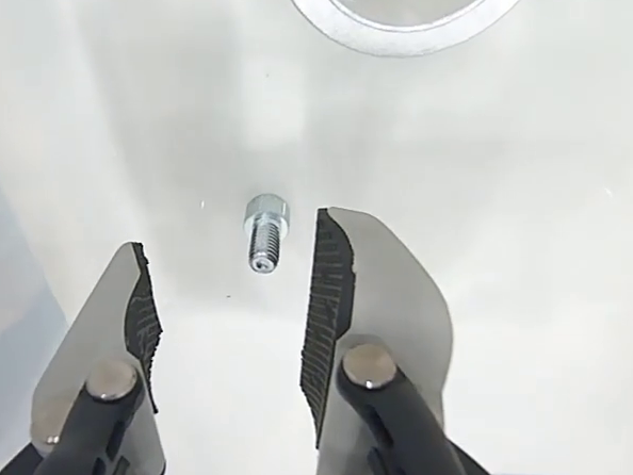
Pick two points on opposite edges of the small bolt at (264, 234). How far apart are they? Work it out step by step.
Actual size ≈ 2.2 cm
Edge pixels: (258, 272), (271, 193)
Size in pixels = √((271 - 258)² + (272 - 193)²) = 80 px
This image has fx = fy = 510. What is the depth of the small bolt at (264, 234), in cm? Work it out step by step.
Depth = focal length · actual size / size in pixels = 510 · 2.2 / 80 = 14.0 cm
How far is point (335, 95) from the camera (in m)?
0.12
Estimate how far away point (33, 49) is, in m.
0.11
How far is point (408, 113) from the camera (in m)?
0.12
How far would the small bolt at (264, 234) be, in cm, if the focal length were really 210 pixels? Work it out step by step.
Depth = focal length · actual size / size in pixels = 210 · 2.2 / 80 = 5.8 cm
